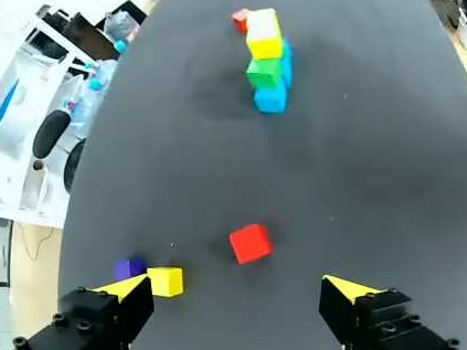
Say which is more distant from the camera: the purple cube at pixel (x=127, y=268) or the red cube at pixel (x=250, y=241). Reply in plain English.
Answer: Between the purple cube at pixel (x=127, y=268) and the red cube at pixel (x=250, y=241), the object deeper in the scene is the purple cube.
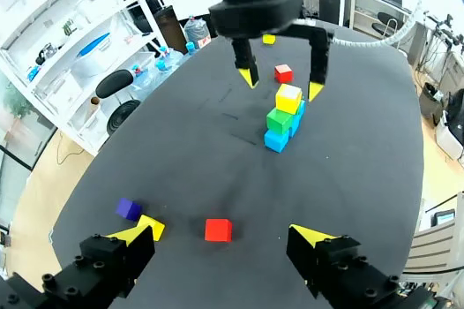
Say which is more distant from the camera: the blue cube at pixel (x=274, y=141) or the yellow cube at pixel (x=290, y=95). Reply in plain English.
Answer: Between the blue cube at pixel (x=274, y=141) and the yellow cube at pixel (x=290, y=95), the object deeper in the scene is the blue cube.
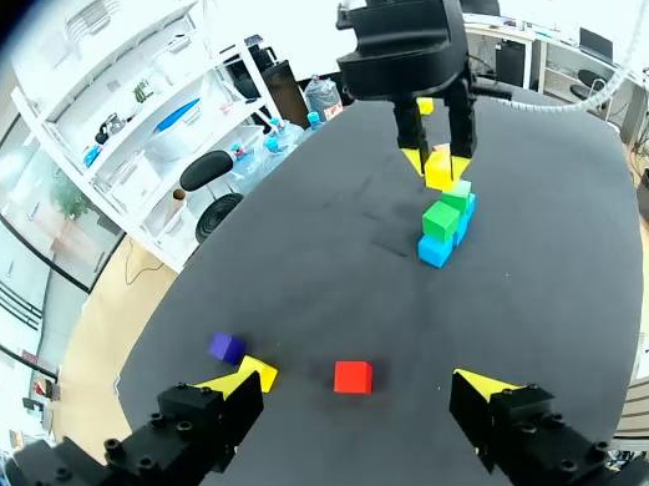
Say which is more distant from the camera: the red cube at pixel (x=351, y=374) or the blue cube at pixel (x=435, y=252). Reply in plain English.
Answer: Between the red cube at pixel (x=351, y=374) and the blue cube at pixel (x=435, y=252), the object deeper in the scene is the blue cube.
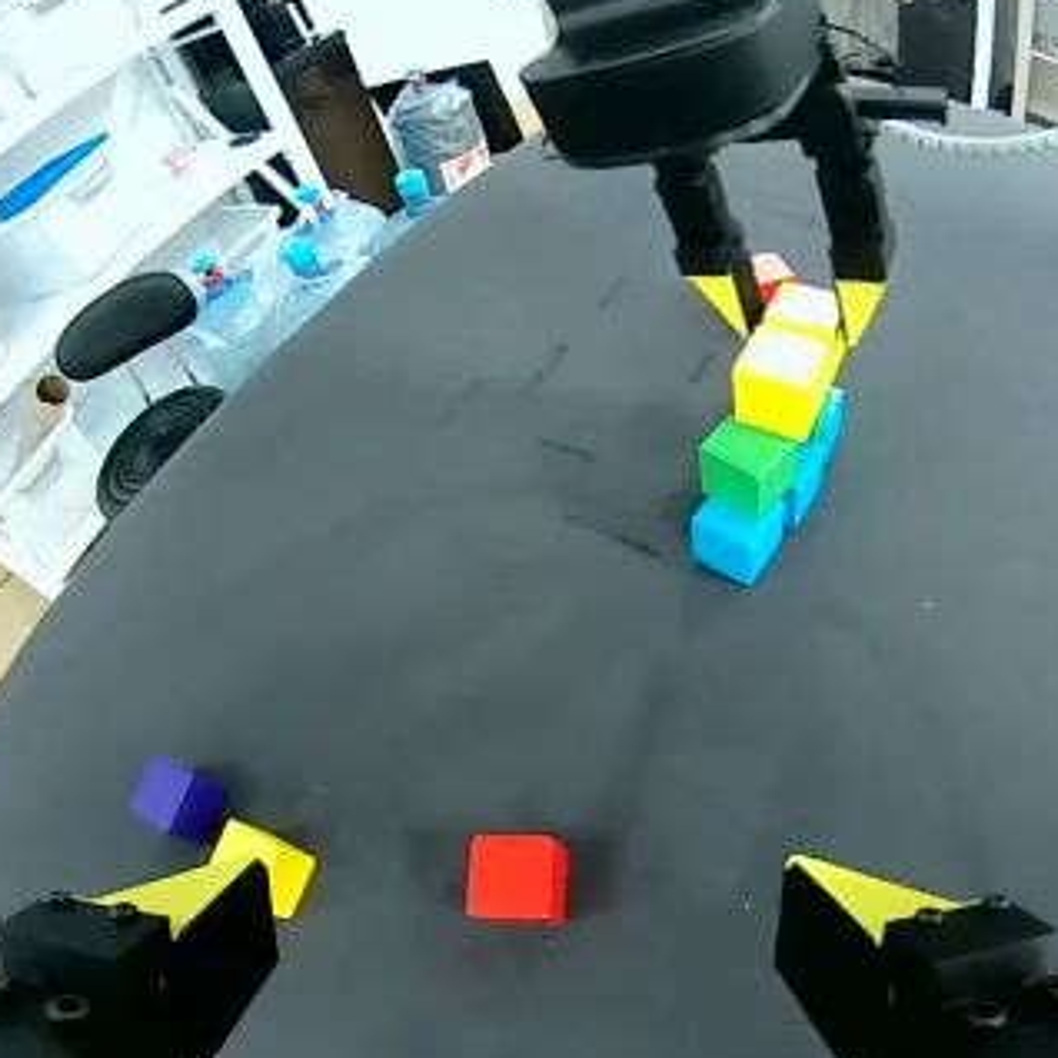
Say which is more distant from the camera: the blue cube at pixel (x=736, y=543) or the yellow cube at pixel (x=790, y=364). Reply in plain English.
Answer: Between the blue cube at pixel (x=736, y=543) and the yellow cube at pixel (x=790, y=364), the object deeper in the scene is the blue cube.
